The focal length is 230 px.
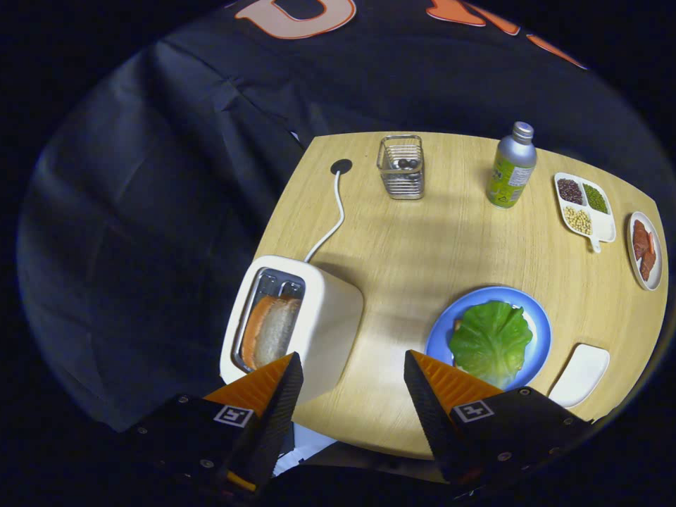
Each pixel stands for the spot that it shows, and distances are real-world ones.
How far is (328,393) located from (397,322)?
193 mm

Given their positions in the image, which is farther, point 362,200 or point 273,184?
point 273,184

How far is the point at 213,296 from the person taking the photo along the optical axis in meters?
0.705

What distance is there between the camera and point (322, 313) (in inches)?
9.46

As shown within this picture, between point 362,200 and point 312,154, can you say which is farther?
point 312,154

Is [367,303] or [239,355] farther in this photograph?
[367,303]

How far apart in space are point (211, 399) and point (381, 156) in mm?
421

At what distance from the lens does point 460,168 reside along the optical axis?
39.7cm

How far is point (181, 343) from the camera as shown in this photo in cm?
57.6

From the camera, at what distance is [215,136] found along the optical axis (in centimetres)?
60.8

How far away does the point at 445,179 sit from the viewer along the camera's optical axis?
401 millimetres

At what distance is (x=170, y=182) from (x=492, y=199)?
0.826 m

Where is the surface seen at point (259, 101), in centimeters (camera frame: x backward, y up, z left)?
(-58.7, 59.4, 27.6)

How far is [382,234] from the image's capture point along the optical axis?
1.343 feet

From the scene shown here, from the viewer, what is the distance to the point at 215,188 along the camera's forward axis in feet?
2.268

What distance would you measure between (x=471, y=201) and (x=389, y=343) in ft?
1.055

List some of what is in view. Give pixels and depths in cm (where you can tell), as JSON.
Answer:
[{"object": "metal bottle", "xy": [512, 165], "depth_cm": 22.5}, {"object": "wire basket", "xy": [401, 167]}, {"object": "table", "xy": [429, 239], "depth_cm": 37.0}, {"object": "dark round port", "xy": [341, 167], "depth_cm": 51.7}, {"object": "round blue plate", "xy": [541, 331], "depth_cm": 21.9}, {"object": "bread slice", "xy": [271, 331], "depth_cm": 23.1}]

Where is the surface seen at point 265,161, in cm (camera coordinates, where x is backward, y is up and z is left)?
(-78.4, 40.0, 27.6)
